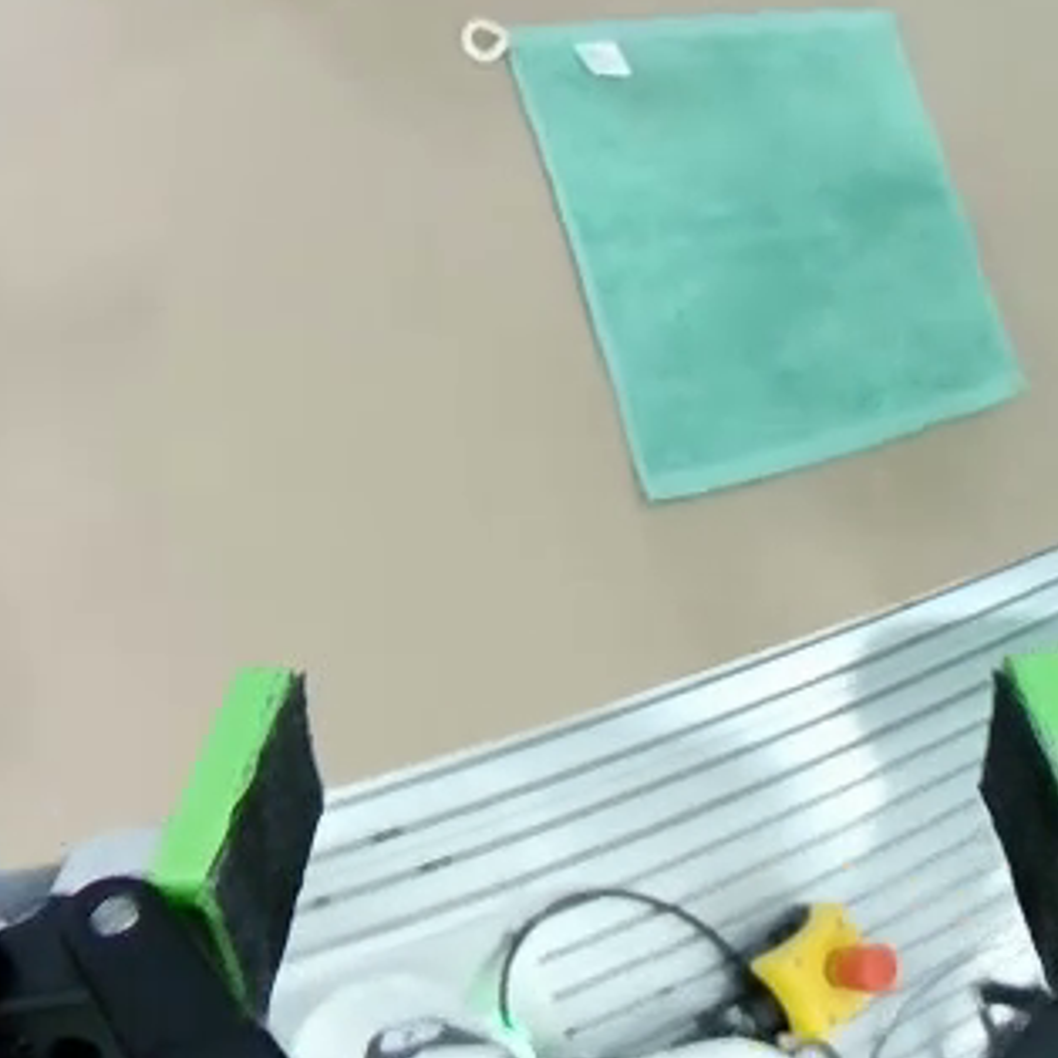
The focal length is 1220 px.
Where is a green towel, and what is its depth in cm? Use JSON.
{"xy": [793, 311], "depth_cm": 85.0}
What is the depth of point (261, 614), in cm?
63.9
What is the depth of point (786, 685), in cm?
92.3
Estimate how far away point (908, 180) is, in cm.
93.5
